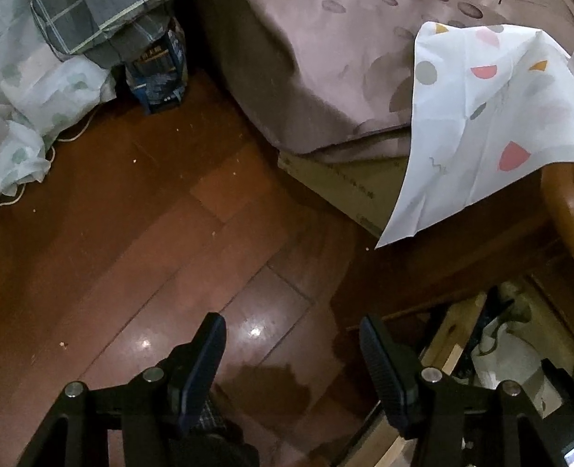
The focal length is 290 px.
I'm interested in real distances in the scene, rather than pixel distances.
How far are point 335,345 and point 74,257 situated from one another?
0.566 meters

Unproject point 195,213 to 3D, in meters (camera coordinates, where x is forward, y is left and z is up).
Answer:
(0.555, 0.184, 0.041)

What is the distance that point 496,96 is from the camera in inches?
9.66

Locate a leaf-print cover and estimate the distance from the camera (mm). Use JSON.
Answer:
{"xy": [342, 21], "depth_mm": 345}

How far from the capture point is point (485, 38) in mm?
234

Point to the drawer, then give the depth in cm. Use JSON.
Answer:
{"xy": [451, 339], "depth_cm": 19.7}

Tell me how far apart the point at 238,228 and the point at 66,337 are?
43.6 cm

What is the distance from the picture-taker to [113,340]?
17.55 inches

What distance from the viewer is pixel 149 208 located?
1.805 ft

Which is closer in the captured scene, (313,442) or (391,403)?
(391,403)

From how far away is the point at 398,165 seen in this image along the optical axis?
40.0 cm

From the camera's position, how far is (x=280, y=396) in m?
0.446

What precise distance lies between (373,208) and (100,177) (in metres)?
0.611

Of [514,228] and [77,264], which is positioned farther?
[77,264]

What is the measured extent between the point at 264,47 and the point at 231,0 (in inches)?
6.02

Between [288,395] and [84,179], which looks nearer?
[288,395]

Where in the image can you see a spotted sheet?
(479, 128)

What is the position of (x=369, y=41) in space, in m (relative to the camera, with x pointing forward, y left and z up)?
(0.349, -0.122, 0.290)

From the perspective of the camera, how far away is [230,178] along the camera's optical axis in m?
0.591

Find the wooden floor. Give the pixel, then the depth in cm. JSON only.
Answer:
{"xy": [110, 245], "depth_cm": 51.1}

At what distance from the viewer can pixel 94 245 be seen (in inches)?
19.96
